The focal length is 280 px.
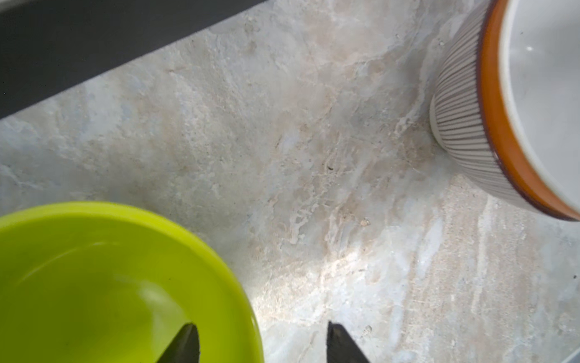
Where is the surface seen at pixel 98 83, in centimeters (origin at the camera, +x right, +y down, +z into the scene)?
(-9.1, -4.3, 12.4)

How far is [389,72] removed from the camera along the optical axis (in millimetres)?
175

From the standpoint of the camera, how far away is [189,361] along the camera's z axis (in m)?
0.079

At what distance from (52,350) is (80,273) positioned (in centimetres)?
3.4

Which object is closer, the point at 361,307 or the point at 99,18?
the point at 99,18

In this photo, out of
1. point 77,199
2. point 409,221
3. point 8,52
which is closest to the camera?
point 8,52

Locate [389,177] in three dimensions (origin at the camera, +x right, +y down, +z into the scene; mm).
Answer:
(59, -2, 176)

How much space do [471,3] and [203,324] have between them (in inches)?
9.46

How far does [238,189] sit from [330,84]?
0.077 meters

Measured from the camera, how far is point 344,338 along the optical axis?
0.086 meters

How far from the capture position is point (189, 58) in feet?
0.451

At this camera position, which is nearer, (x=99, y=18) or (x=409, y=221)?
(x=99, y=18)

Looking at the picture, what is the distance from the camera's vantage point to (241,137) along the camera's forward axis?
5.78 inches

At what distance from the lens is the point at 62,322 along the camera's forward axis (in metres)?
0.116

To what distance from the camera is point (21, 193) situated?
0.379 feet

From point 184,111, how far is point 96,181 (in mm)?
52

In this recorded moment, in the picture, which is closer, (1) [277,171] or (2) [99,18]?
(2) [99,18]

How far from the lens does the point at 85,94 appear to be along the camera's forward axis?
4.82 inches

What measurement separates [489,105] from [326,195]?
83 mm

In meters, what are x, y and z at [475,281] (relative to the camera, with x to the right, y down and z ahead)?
(0.120, 0.061, 0.197)

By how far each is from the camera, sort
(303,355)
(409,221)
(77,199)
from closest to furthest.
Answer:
(77,199) → (303,355) → (409,221)

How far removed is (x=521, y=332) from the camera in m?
0.210

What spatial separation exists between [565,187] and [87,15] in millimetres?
186
